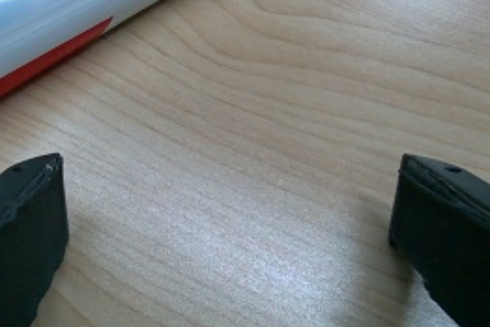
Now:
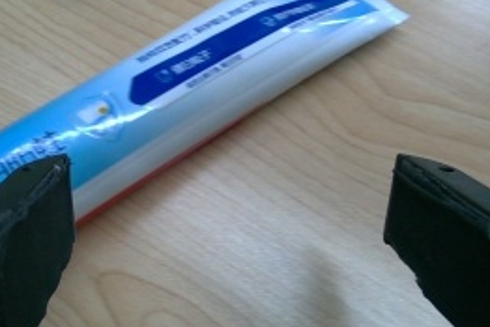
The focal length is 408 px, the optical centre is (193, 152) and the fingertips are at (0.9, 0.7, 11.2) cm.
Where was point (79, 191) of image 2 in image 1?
out of view
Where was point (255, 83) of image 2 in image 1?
out of view
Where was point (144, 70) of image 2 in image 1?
out of view
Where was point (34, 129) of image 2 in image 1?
out of view
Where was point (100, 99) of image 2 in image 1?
out of view
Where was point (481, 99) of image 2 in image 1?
[365, 9]
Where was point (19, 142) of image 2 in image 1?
out of view
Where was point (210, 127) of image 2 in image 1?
[33, 45]
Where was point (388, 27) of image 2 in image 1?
out of view
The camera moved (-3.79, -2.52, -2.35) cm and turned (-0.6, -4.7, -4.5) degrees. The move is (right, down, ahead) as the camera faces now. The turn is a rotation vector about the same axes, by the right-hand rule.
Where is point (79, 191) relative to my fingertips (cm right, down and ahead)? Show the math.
Same point in image 1: out of view, so can't triangulate
Depth by eye ≈ 12.0 cm
Right of the camera = (x - centre x) · depth / focal length = (79 - 193) · 12.0 / 408 = -3.4 cm
Down from the camera = (y - centre y) · depth / focal length = (191 - 152) · 12.0 / 408 = 1.1 cm
From the fingertips = (right, down, depth) - fingertips = (-3.4, 1.1, 12.0) - (0.9, 0.7, 11.2) = (-4.3, 0.4, 0.8) cm
Between the fingers? maybe
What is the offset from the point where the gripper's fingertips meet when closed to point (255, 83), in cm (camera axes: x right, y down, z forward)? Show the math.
Same point in image 1: out of view, so can't triangulate
Depth by eye ≈ 14.2 cm
Right of the camera = (x - centre x) · depth / focal length = (255 - 193) · 14.2 / 408 = 2.2 cm
Down from the camera = (y - centre y) · depth / focal length = (83 - 152) · 14.2 / 408 = -2.4 cm
From the fingertips = (right, down, depth) - fingertips = (2.2, -2.4, 14.2) - (0.9, 0.7, 11.2) = (1.3, -3.1, 3.0) cm
Between the fingers? no
